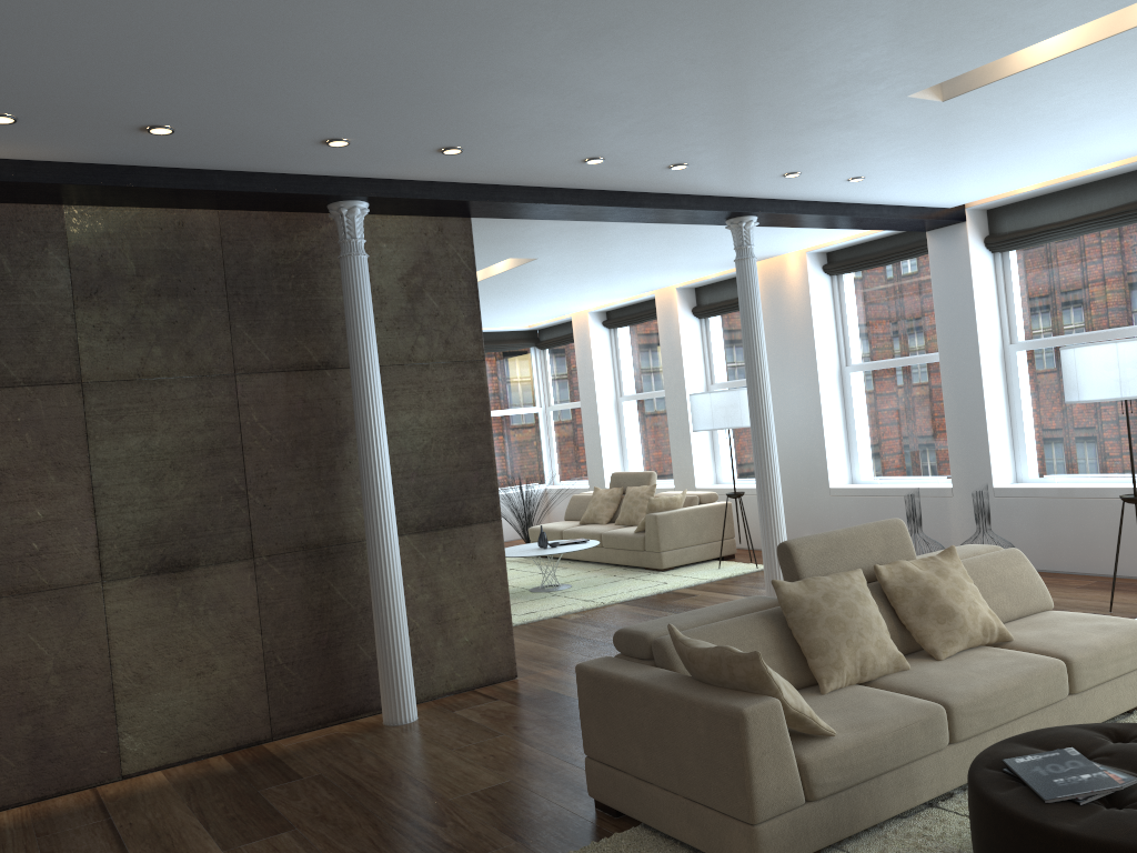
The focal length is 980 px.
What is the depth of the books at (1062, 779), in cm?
290.5
